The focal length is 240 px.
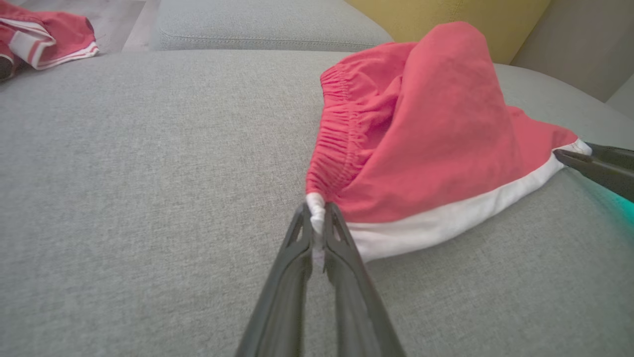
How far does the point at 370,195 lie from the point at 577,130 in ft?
1.089

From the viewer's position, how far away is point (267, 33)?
464 millimetres

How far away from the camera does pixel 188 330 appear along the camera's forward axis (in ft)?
0.318

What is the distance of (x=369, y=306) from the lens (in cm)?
6.2

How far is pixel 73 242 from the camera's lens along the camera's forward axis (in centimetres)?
11.0

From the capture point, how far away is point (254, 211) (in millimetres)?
135

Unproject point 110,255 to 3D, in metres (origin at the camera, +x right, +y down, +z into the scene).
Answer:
(-0.096, 0.031, 0.109)

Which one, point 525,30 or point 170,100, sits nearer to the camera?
point 170,100

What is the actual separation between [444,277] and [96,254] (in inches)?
6.84

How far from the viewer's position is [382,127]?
14.6 centimetres

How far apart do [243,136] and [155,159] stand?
0.188 feet

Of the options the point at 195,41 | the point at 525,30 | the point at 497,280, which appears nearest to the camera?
the point at 497,280

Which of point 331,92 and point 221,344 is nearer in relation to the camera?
point 221,344

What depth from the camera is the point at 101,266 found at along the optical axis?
0.106m

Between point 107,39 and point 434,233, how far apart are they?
1.666m

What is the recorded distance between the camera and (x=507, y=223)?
0.522 feet

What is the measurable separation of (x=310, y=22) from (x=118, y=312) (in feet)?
1.905

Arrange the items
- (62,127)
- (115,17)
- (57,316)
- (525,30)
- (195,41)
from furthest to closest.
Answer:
(115,17) → (525,30) → (195,41) → (62,127) → (57,316)

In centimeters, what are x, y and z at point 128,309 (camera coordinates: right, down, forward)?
(-7.9, 5.1, 9.8)

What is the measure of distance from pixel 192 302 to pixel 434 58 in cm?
19.2

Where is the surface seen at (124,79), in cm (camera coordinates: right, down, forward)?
(-17.3, -9.9, 21.1)

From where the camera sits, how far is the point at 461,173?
14.6 cm
